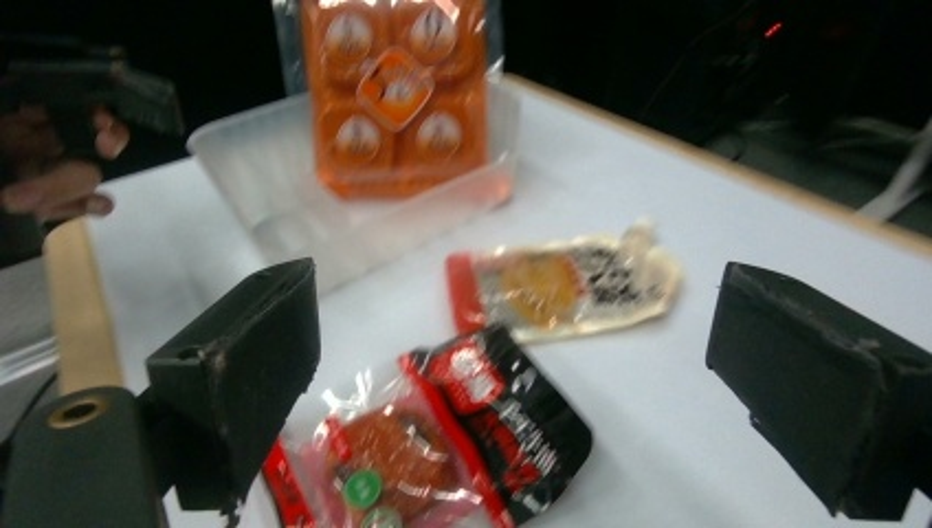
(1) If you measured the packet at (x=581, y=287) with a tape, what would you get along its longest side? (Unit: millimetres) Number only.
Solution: 161
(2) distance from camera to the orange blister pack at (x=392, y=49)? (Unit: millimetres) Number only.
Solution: 381
